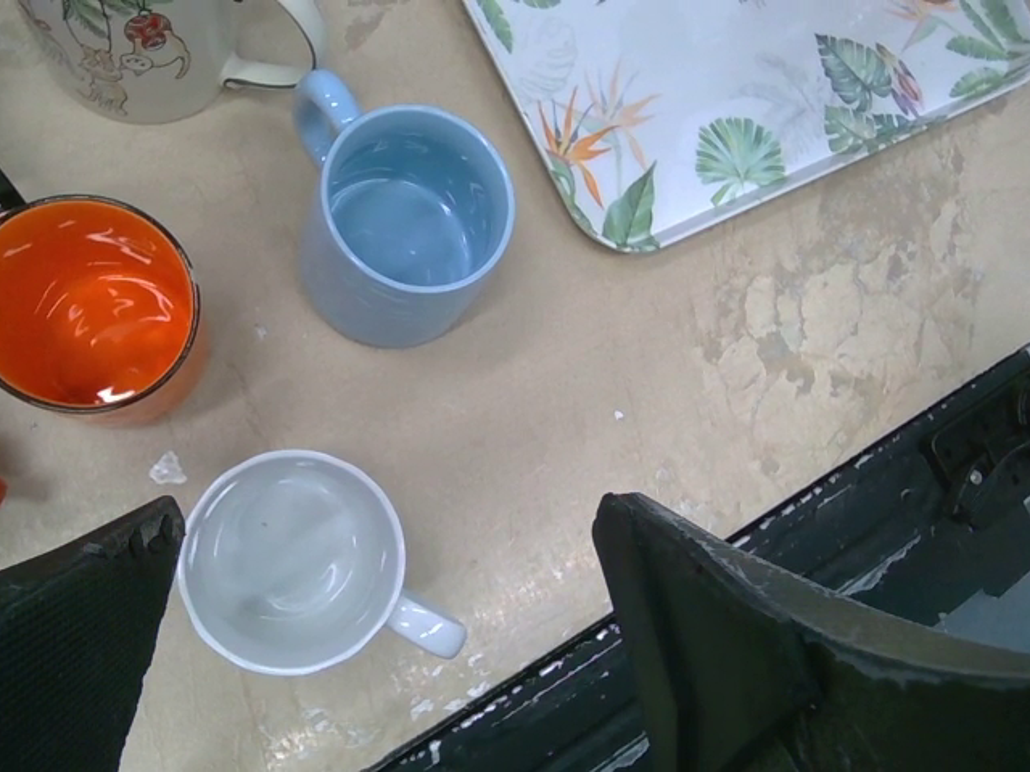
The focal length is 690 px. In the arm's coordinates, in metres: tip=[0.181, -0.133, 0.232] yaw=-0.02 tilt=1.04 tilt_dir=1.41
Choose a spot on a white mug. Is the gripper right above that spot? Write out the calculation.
White mug: pixel (295, 546)
Going straight down, the gripper lands at: (323, 521)
Error right in the picture ≈ -0.014 m
Error up in the picture ≈ -0.012 m
Picture right, in the arm's axes = (cos(yaw), sin(yaw)) = (cos(-0.02), sin(-0.02)) = (1.000, -0.020)
Picture up, in the arm's axes = (-sin(yaw), cos(yaw)) = (0.020, 1.000)
Move = error right * picture right + error up * picture up = -0.014 * (1.000, -0.020) + (-0.012) * (0.020, 1.000) = (-0.014, -0.012) m
Target = tip + move = (0.181, -0.133) + (-0.014, -0.012) = (0.167, -0.145) m
Length of the move = sqrt((-0.014)^2 + (-0.012)^2) = 0.018 m
Lined up (within 0.02 m)? 0.018 < 0.02, so yes
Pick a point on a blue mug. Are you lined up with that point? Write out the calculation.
Blue mug: pixel (412, 208)
Going straight down, the gripper lands at: (323, 521)
Error right in the picture ≈ 0.043 m
Error up in the picture ≈ 0.175 m
Picture right, in the arm's axes = (cos(yaw), sin(yaw)) = (cos(-0.02), sin(-0.02)) = (1.000, -0.020)
Picture up, in the arm's axes = (-sin(yaw), cos(yaw)) = (0.020, 1.000)
Move = error right * picture right + error up * picture up = 0.043 * (1.000, -0.020) + 0.175 * (0.020, 1.000) = (0.046, 0.174) m
Target = tip + move = (0.181, -0.133) + (0.046, 0.174) = (0.227, 0.041) m
Length of the move = sqrt(0.046^2 + 0.174^2) = 0.180 m
Lined up (within 0.02 m)? 0.180 >= 0.02, so no
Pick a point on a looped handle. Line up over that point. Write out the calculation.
Looped handle: pixel (327, 111)
Going straight down, the gripper lands at: (323, 521)
Error right in the picture ≈ -0.012 m
Error up in the picture ≈ 0.187 m
Picture right, in the arm's axes = (cos(yaw), sin(yaw)) = (cos(-0.02), sin(-0.02)) = (1.000, -0.020)
Picture up, in the arm's axes = (-sin(yaw), cos(yaw)) = (0.020, 1.000)
Move = error right * picture right + error up * picture up = -0.012 * (1.000, -0.020) + 0.187 * (0.020, 1.000) = (-0.008, 0.187) m
Target = tip + move = (0.181, -0.133) + (-0.008, 0.187) = (0.173, 0.054) m
Length of the move = sqrt((-0.008)^2 + 0.187^2) = 0.187 m
Lined up before the move (within 0.02 m)? 0.187 >= 0.02, so no
